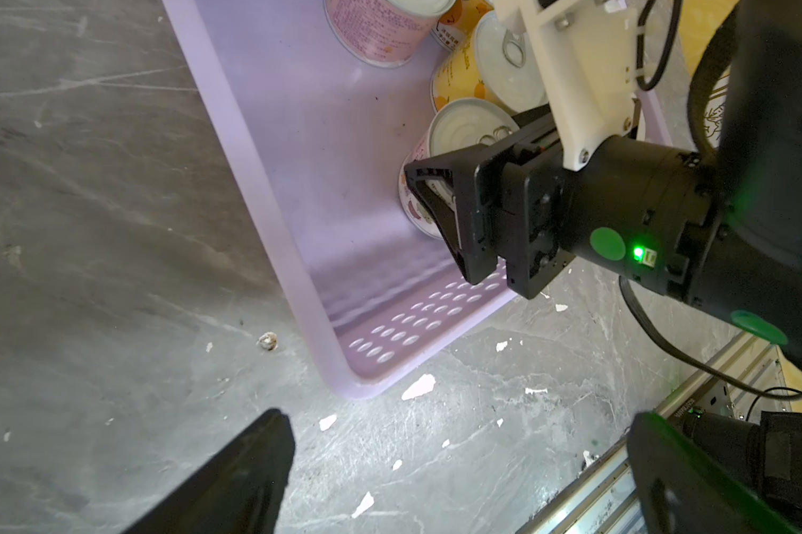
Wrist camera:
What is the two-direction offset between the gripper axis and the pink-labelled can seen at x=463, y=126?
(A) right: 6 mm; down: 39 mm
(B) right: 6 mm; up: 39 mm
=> B
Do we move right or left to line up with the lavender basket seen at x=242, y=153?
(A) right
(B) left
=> B
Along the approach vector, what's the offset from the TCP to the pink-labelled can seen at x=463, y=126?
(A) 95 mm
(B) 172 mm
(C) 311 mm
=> B
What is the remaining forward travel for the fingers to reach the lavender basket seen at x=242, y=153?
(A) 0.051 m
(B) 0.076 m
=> B
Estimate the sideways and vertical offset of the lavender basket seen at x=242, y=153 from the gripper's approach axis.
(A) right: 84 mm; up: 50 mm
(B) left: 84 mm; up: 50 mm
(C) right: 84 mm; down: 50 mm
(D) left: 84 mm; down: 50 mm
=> B
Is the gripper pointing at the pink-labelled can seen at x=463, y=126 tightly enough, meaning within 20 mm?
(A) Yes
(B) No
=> B
